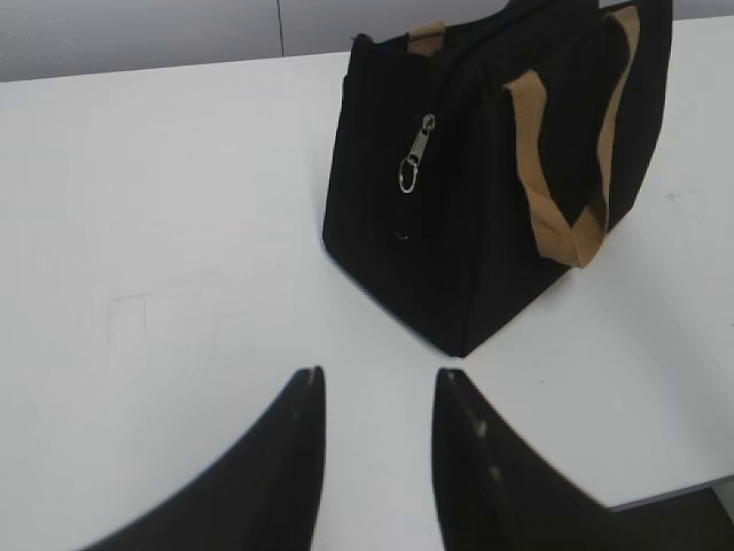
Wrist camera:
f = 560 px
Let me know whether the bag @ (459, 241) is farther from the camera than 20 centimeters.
yes

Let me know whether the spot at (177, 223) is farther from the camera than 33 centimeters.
yes

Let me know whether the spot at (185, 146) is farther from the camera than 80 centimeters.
no

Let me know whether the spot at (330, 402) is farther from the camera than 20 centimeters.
yes

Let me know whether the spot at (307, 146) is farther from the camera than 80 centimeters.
no

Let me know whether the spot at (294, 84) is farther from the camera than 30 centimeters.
yes

